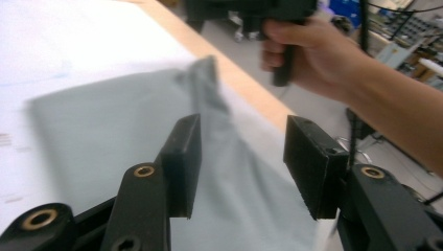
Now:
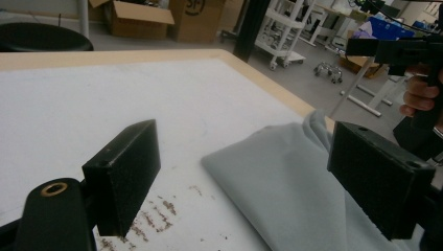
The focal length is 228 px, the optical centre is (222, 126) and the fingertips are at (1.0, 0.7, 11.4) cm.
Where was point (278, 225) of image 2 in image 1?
[89, 183]
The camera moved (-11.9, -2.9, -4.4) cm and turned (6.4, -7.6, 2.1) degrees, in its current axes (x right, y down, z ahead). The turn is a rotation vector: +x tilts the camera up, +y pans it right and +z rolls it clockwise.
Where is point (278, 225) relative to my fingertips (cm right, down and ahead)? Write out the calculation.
Match in image 1: (89, 183)
Lens distortion: small
Corrected for the turn = (89, 183) rotated by (-6.4, 7.6, -2.1) degrees = (126, 210)
Disparity in x = 126 - 278 = -152 px
Pixels from centre = 126 - 222 = -96 px
Depth = (focal length × move right - pixels from centre × move ahead) / disparity = (228 × (-11.9) - (-96) × (-4.4)) / (-152) = (-2713.2 - 422.4) / (-152) = -3135.6 / (-152) = 20.6 cm
Right of the camera = (x - centre x) × depth / focal length = (278 - 222) × 20.6 / 228 = 5.1 cm
Down from the camera = (y - centre y) × depth / focal length = (225 - 126) × 20.6 / 228 = 8.9 cm
From the fingertips = (right, down, depth) - fingertips = (5.1, 8.9, 20.6) - (1.0, 0.7, 11.4) = (4.1, 8.2, 9.2) cm
Between the fingers? no
